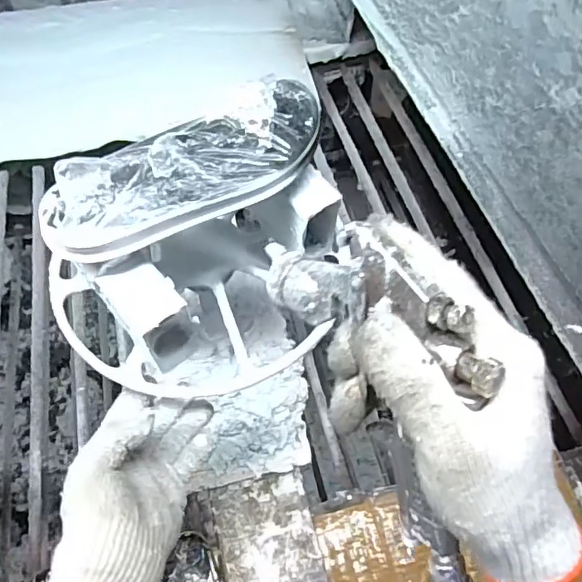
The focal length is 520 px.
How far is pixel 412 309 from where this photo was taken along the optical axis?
0.741 ft

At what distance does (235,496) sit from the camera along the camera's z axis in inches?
23.54

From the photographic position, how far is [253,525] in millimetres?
580

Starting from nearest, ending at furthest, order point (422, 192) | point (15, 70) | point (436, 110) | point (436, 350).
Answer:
point (436, 350), point (436, 110), point (15, 70), point (422, 192)

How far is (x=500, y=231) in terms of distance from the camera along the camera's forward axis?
66.0 centimetres

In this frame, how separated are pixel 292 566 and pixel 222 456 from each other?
140mm

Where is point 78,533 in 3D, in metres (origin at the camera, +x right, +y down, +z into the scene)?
(-0.141, 0.161, 0.345)

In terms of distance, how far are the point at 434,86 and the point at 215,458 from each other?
0.620m

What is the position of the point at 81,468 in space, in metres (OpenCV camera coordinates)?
(-0.145, 0.123, 0.360)

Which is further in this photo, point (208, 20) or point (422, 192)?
point (422, 192)

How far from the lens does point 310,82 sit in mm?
1045

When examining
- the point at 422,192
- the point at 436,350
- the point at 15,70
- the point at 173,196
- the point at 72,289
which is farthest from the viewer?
the point at 422,192

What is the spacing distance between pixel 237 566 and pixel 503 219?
0.519 meters

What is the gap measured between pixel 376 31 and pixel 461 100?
269 mm

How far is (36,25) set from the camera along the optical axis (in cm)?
111.7

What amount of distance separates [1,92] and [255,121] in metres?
0.849

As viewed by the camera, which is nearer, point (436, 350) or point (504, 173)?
point (436, 350)

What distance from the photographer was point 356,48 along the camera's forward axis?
1.109m

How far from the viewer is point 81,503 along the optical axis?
35.1 centimetres

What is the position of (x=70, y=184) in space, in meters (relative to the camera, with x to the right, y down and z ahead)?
(-0.156, -0.076, 0.368)

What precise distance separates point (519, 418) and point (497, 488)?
0.030m

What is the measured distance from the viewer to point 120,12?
1.115m

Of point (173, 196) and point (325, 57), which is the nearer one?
point (173, 196)
